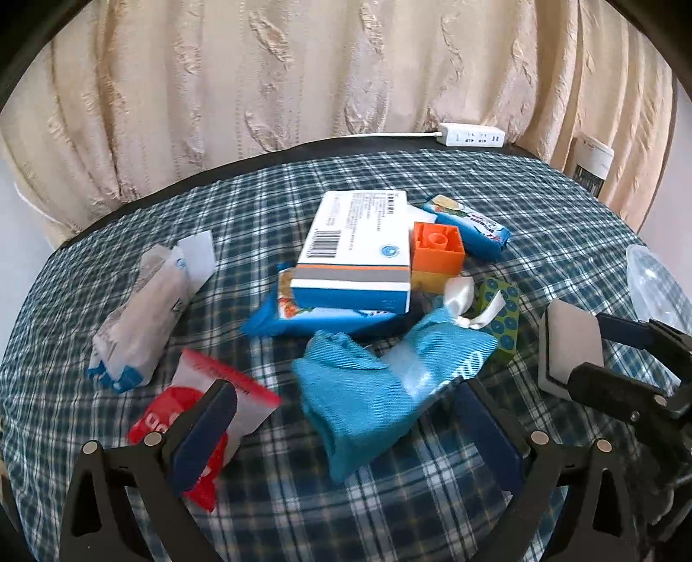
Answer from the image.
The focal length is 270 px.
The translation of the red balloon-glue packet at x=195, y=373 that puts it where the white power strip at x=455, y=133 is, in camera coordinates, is 29.0 cm to the right, 36.9 cm up and 28.7 cm forward.
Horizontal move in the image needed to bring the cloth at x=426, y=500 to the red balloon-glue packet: left.
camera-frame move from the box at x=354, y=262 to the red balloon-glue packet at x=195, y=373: 8.6 cm to the left, 6.0 cm down and 2.2 cm back
